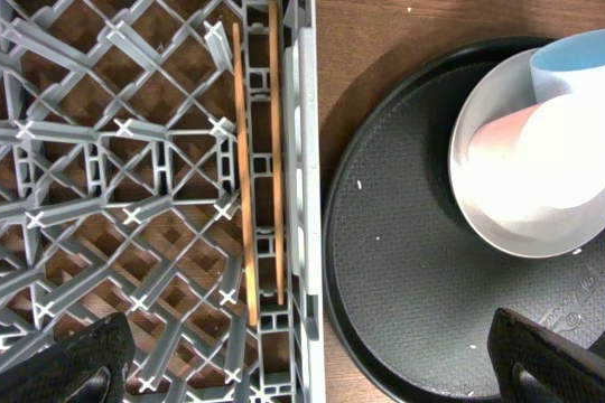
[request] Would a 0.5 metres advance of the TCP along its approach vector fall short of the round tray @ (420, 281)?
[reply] no
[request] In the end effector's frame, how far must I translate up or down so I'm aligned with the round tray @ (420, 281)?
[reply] 5.7 inches down
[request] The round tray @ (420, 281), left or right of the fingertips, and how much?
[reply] 4.0 inches right
